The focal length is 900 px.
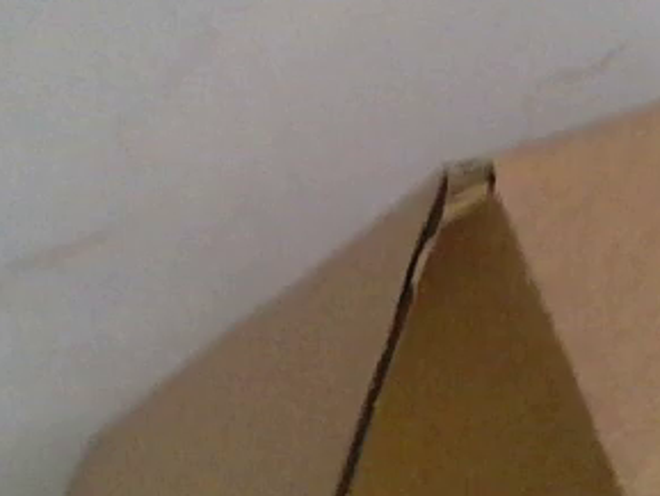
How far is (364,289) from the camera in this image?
0.108m

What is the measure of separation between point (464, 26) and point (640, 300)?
235 mm

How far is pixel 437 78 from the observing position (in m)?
0.307

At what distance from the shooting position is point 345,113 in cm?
28.5

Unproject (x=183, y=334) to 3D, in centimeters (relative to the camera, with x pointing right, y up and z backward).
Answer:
(-3.8, -2.3, -23.9)

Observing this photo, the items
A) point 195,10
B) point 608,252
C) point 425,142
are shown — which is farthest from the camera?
point 425,142

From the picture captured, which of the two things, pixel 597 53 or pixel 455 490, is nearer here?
pixel 455 490

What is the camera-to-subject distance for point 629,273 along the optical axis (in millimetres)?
102

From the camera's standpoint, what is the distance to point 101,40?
0.253 meters

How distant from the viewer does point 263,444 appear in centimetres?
11.1

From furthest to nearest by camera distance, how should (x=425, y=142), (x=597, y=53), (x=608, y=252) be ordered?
(x=597, y=53) > (x=425, y=142) > (x=608, y=252)

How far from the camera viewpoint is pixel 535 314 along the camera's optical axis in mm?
96

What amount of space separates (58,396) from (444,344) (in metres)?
0.137

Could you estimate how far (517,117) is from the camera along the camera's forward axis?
32.0cm

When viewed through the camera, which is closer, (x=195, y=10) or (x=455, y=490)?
(x=455, y=490)

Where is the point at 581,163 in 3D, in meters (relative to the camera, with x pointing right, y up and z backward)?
(0.030, 0.010, -0.104)

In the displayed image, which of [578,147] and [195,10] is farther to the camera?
[195,10]

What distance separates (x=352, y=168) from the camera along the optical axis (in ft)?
0.918

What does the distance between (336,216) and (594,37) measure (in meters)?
0.151

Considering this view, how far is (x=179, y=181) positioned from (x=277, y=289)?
0.040 meters

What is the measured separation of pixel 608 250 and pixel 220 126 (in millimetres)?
176

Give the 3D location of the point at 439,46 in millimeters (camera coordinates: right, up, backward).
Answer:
(38, 69, -312)
